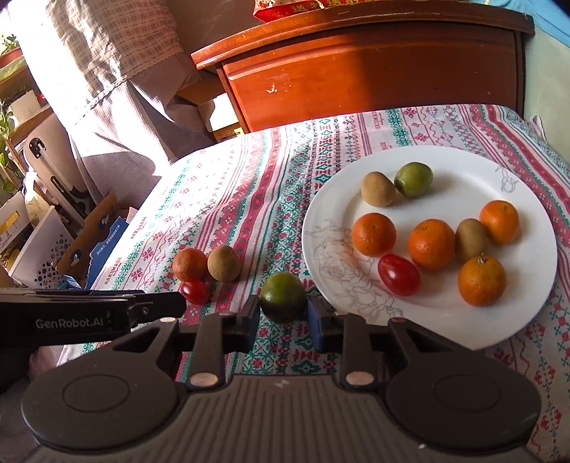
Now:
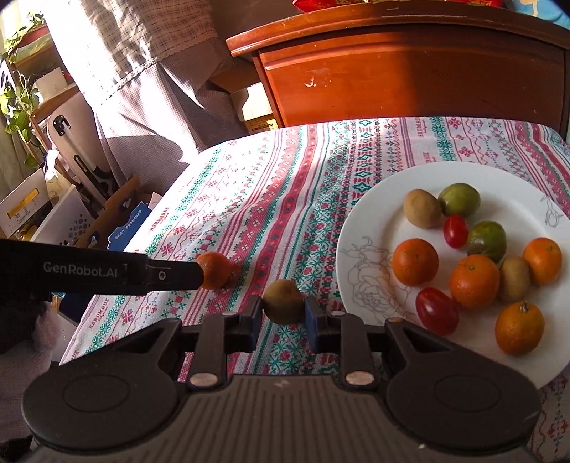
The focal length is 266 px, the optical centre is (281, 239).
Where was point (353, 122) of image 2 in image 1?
[313, 122]
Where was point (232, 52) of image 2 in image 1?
[197, 65]
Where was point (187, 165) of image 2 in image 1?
[160, 178]
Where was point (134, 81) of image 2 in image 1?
[105, 99]
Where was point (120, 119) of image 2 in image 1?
[94, 137]
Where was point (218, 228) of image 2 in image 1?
[194, 229]
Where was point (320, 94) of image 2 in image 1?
[281, 98]
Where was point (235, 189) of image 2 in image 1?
[207, 193]
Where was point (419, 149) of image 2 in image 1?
[376, 139]
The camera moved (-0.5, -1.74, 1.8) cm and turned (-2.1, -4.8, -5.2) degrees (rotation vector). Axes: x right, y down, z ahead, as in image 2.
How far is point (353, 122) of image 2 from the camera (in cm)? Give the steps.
Same point in image 1: (313, 122)
Lens distortion: too large to triangulate
Depth ≈ 30.2 cm
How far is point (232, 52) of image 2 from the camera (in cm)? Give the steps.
Same point in image 1: (197, 65)
Lens distortion: too large to triangulate
Depth ≈ 29.5 cm
